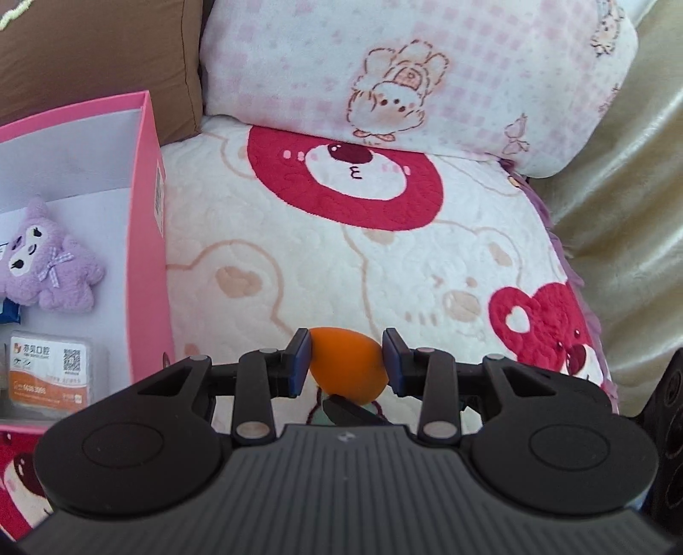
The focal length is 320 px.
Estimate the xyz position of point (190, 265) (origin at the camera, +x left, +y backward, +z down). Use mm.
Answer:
(125, -238, 1)

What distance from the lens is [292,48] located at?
23.7 centimetres

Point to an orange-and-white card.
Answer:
(53, 372)

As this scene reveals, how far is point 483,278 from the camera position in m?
0.326

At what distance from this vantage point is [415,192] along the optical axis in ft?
1.143

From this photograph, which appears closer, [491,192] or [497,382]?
[497,382]

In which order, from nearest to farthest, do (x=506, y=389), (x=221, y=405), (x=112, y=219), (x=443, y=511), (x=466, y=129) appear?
(x=443, y=511) < (x=506, y=389) < (x=221, y=405) < (x=112, y=219) < (x=466, y=129)

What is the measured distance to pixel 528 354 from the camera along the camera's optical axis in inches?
11.59

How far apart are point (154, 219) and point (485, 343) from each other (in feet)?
1.013

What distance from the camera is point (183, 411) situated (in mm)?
62

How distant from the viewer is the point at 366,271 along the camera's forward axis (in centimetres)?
28.5

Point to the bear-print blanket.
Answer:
[384, 273]

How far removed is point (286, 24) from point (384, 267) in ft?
0.789

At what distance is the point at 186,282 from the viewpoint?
23.2 centimetres

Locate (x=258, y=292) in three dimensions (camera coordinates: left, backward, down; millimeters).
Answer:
(69, -246, 23)

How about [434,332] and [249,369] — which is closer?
[249,369]

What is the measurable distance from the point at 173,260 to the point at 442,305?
0.245 metres

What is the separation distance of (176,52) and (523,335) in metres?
0.444

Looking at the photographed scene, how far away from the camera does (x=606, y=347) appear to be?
49.5cm
